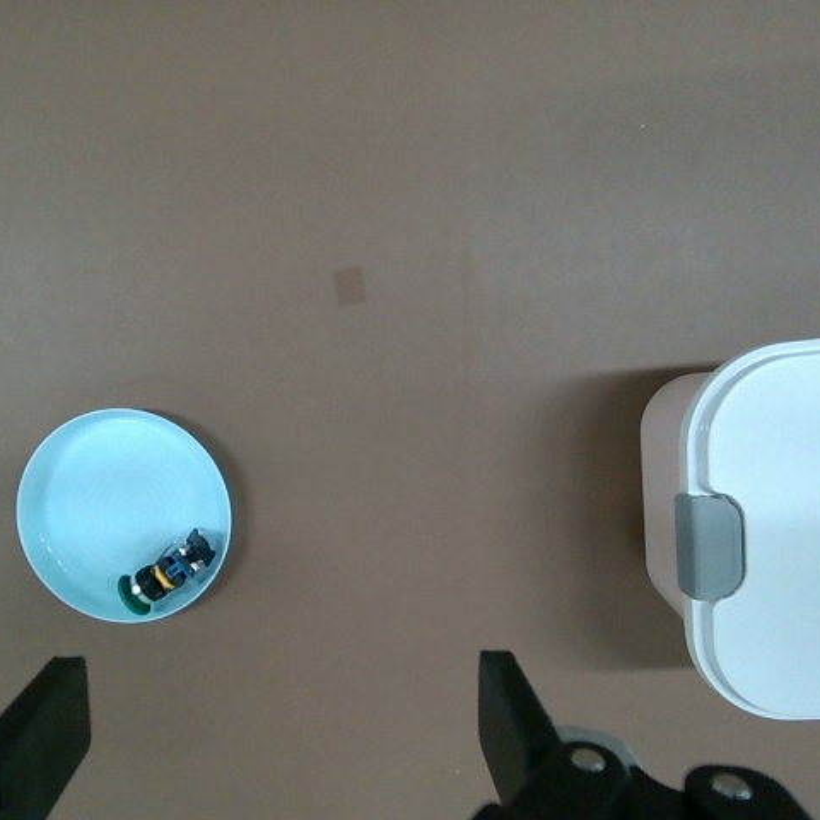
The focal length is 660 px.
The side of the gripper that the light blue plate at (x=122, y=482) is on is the left.
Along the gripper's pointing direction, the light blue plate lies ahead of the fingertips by 0.406m.
